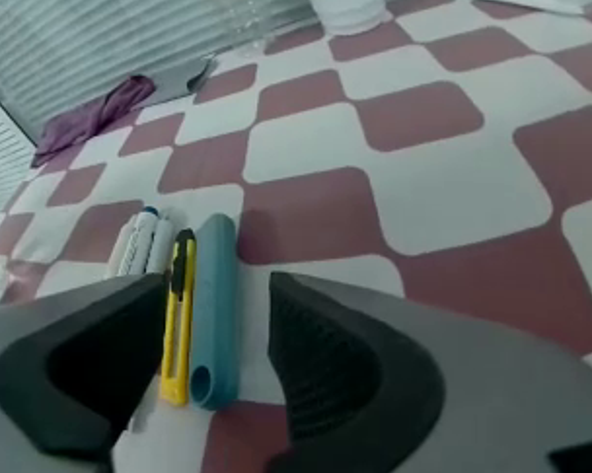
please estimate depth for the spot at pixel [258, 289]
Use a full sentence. Relative to the camera, the spot at pixel [258, 289] sits at a depth of 6.7 in.
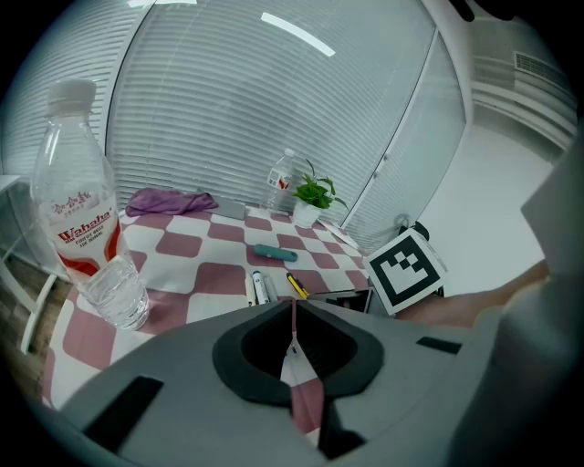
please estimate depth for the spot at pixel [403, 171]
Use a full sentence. Relative to the camera, the spot at pixel [403, 171] sits at a depth of 28.7 in.
